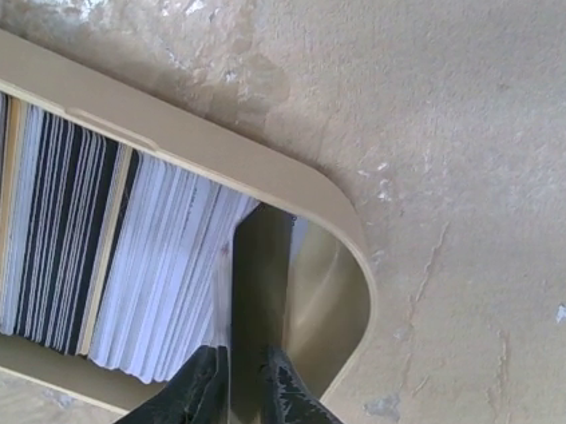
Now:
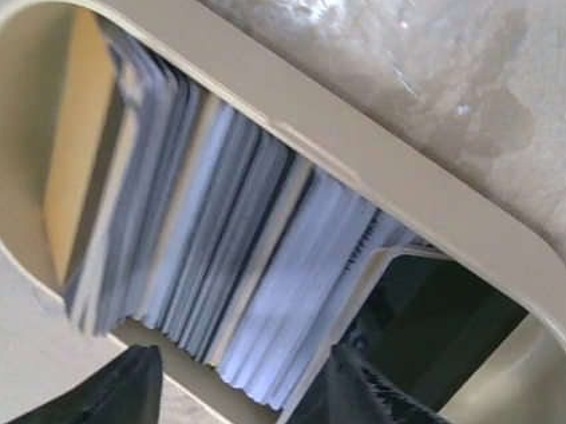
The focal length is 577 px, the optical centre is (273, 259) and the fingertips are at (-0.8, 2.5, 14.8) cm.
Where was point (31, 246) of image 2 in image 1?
out of view
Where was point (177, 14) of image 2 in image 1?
out of view
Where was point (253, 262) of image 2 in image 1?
[101, 243]
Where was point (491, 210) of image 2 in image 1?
[276, 157]
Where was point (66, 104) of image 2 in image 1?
out of view
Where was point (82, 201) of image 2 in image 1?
out of view
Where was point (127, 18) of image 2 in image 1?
out of view
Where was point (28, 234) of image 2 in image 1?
out of view
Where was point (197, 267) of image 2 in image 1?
[41, 261]
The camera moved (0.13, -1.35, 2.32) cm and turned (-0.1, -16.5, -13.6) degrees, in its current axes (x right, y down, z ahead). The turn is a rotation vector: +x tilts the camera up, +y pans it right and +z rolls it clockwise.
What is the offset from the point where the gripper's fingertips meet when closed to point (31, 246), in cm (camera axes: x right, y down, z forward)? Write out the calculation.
Match in image 1: out of view, so can't triangulate
Depth by eye ≈ 19.7 cm
Right of the camera = (x - centre x) · depth / focal length = (31 - 273) · 19.7 / 577 = -8.3 cm
Down from the camera = (y - centre y) · depth / focal length = (246 - 259) · 19.7 / 577 = -0.4 cm
From the fingertips = (right, down, depth) - fingertips = (-8.3, -0.4, 19.7) - (-0.8, 2.5, 14.8) = (-7.5, -2.9, 4.9) cm
Between the fingers? no
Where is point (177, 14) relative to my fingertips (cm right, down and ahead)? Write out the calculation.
Match in image 1: out of view, so can't triangulate
Depth by eye ≈ 14.8 cm
Right of the camera = (x - centre x) · depth / focal length = (177 - 273) · 14.8 / 577 = -2.5 cm
Down from the camera = (y - centre y) · depth / focal length = (14 - 259) · 14.8 / 577 = -6.3 cm
From the fingertips = (right, down, depth) - fingertips = (-2.5, -6.3, 14.8) - (-0.8, 2.5, 14.8) = (-1.7, -8.8, 0.0) cm
Between the fingers? no
